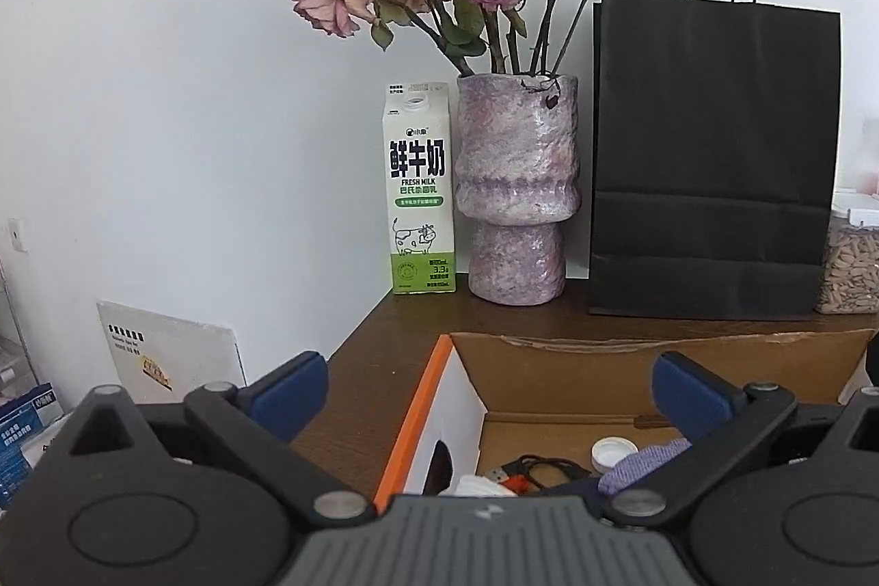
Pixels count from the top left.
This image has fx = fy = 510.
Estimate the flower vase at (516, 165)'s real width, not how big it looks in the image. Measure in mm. 126 mm.
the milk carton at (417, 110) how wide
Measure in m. 0.071 m.
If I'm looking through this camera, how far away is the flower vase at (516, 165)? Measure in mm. 491 mm.
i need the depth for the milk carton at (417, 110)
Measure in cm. 53.4 cm.
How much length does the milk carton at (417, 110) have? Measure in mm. 236 mm.
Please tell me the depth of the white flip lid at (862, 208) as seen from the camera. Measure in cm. 44.1 cm.
